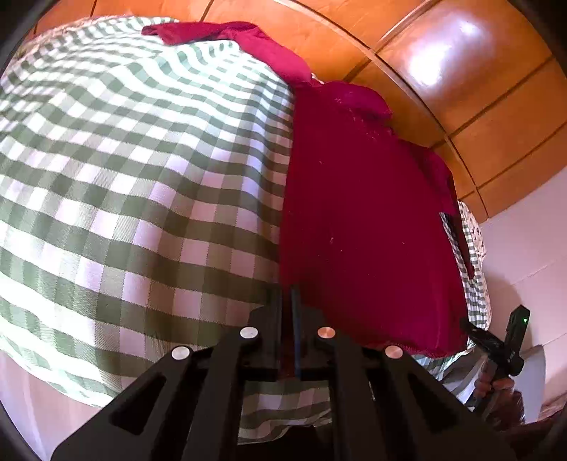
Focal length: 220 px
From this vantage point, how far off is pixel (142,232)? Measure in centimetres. I'd estimate 10.5 centimetres.
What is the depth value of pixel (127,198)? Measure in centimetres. It's roughly 10.6 centimetres from the lens.
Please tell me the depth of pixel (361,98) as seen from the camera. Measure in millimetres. 340 millimetres, roughly.
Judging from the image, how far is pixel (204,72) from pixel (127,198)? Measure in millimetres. Somewhere around 205 millimetres.
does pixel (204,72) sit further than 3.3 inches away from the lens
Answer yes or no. Yes.
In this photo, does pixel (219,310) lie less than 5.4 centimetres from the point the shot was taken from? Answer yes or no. No.
